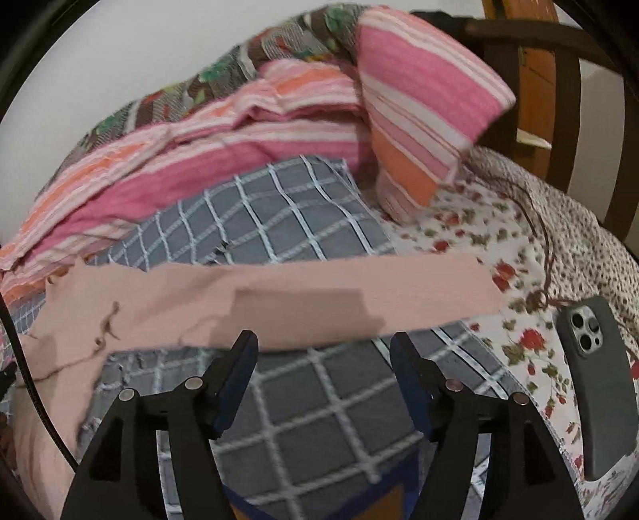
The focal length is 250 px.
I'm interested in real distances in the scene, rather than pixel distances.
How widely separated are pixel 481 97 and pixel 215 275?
0.999ft

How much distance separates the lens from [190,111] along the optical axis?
1.101 ft

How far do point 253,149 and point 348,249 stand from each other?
19.2 centimetres

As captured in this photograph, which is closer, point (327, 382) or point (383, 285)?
point (327, 382)

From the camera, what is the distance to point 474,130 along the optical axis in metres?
0.164

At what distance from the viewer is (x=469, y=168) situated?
325mm

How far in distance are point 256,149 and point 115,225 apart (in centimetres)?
26.3

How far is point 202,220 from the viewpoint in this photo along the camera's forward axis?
26.3 cm

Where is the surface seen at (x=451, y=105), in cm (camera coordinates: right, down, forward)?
(11.8, -15.5, 16.7)

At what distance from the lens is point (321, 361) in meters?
0.152

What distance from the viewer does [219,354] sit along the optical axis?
0.169 metres

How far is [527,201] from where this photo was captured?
0.218 m

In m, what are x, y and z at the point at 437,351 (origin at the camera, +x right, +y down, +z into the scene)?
(0.073, 0.051, 0.142)

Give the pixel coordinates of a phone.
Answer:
[599,384]

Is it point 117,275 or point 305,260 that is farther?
point 117,275

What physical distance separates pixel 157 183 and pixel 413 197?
343 mm

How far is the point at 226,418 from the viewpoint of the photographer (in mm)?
68

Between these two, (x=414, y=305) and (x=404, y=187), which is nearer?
(x=414, y=305)
